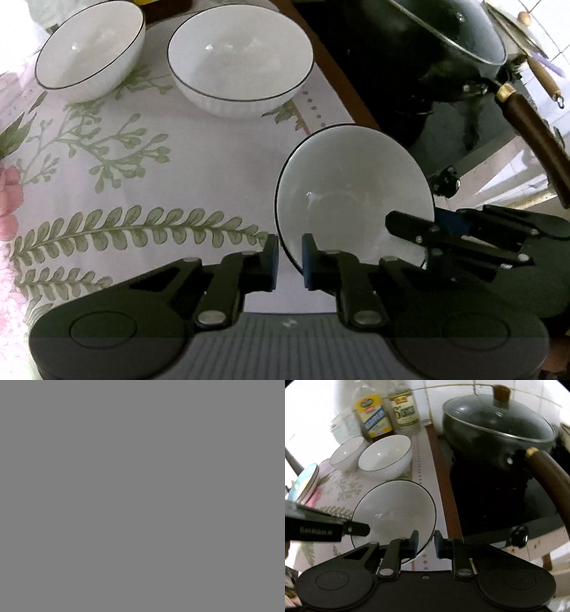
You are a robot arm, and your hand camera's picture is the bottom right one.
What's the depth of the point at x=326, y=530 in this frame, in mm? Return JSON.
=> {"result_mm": 86}
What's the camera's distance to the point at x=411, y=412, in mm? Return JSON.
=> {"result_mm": 287}
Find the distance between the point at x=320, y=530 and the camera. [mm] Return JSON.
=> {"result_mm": 80}
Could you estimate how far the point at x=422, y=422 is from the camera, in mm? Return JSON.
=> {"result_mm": 359}
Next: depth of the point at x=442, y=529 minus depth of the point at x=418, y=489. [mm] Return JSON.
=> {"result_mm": 43}
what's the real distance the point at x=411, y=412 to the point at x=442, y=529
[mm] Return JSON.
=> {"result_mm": 301}
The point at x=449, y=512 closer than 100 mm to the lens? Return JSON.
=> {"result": false}
